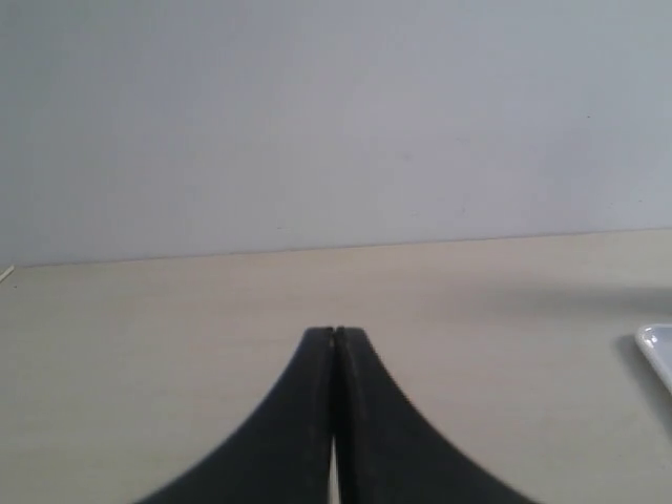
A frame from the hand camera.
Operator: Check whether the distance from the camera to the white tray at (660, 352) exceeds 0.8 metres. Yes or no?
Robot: no
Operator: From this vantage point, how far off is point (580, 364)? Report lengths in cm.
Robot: Around 45.8 centimetres.
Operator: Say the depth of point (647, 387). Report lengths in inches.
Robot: Depth: 16.8 inches.
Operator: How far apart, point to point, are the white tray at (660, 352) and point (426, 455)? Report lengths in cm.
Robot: It comes to 49.7 centimetres.
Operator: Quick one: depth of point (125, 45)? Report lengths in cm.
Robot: It's 54.5 centimetres away.
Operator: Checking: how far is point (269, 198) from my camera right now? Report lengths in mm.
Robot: I'd say 643 millimetres.
